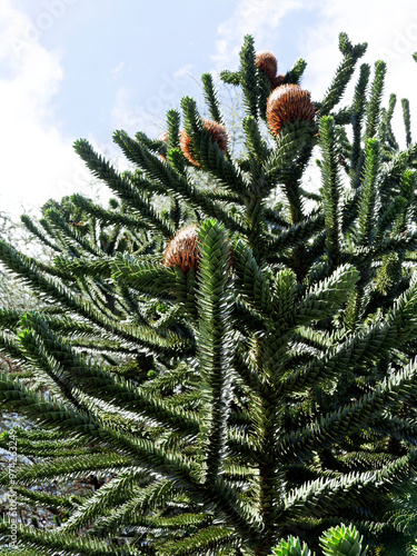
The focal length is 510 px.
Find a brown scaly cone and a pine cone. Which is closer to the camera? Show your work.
Brown scaly cone: at (186, 250), depth ≈ 102.2 cm
Pine cone: at (288, 106), depth ≈ 160.0 cm
Depths: 102.2 < 160.0
Closer: brown scaly cone
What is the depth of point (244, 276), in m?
1.004
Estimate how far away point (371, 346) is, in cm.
105.7
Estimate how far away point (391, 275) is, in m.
1.902
